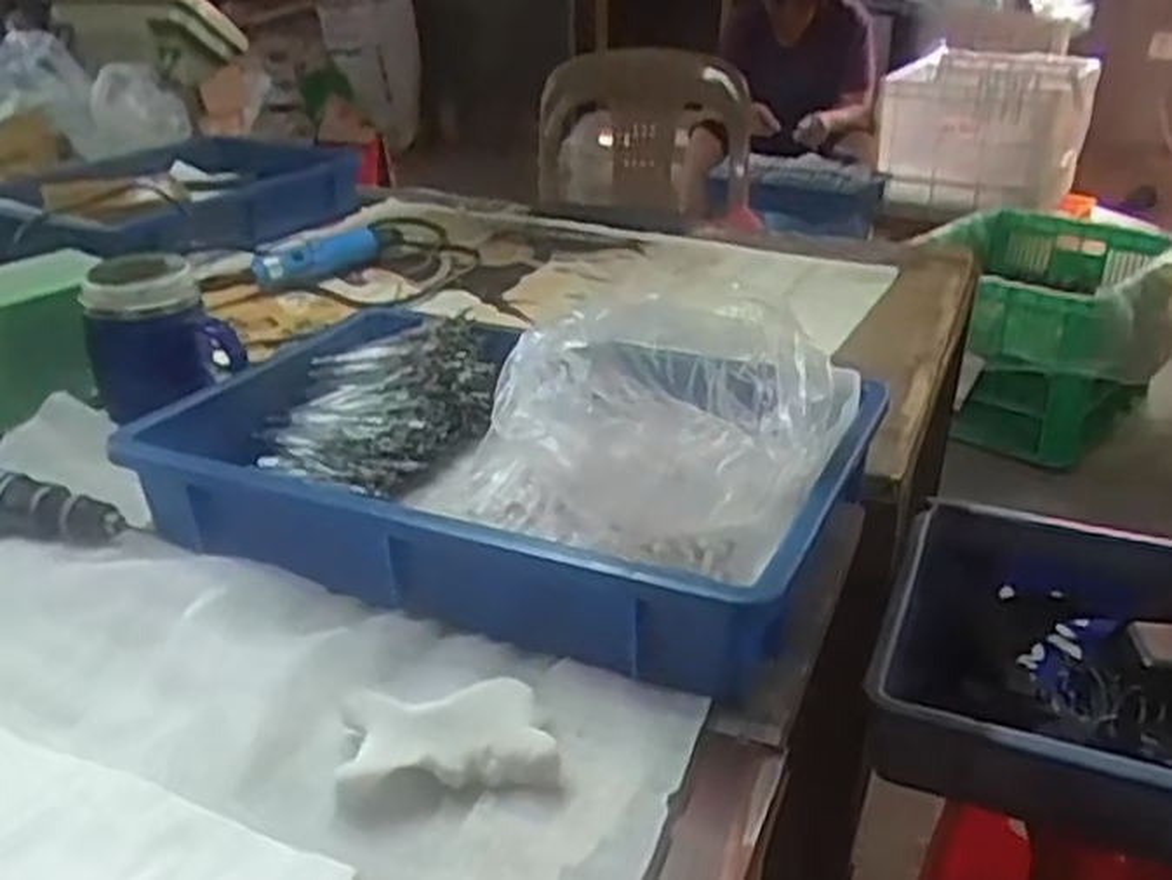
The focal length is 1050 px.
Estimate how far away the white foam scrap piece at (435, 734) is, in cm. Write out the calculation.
Edge pixels: (336, 770), (559, 765)
Actual size ≈ 10.6 cm
Size in pixels = √((559 − 336)² + (770 − 765)²) = 223 px
Distance from the camera = focal length × actual size ÷ size in pixels = 1050 × 10.6 ÷ 223 = 49.9 cm
